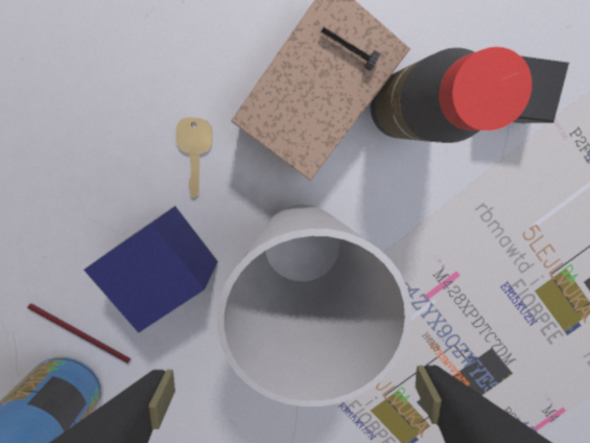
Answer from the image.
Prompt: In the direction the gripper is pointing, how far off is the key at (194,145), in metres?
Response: approx. 0.146 m

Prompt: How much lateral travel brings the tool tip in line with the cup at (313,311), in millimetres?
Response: right by 12 mm

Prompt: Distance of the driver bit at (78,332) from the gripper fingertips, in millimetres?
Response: approx. 220 mm

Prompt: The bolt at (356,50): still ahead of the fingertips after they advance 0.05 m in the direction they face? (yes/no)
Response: yes

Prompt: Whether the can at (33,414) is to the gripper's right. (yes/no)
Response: no

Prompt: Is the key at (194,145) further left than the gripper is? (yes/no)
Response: yes

